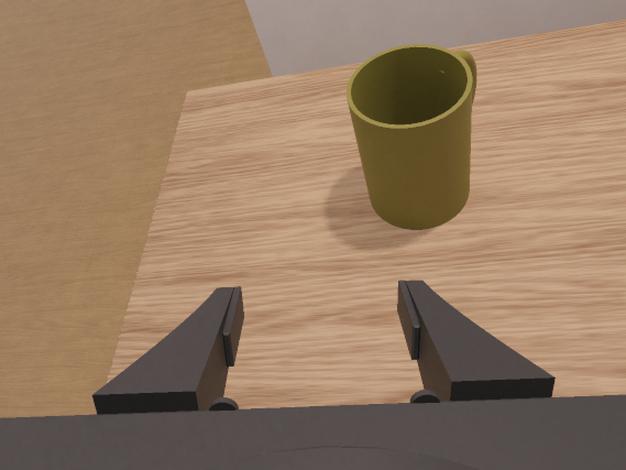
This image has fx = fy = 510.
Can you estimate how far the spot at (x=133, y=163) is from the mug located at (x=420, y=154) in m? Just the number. 1.84
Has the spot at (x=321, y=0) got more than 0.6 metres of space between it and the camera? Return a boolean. true
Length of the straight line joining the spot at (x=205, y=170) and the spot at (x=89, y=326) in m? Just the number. 1.30
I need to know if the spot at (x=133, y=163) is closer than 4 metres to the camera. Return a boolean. true
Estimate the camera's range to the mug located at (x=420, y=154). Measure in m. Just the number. 0.32
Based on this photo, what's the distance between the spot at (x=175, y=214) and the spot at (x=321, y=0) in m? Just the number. 0.54
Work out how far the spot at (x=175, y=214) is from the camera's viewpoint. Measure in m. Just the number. 0.46
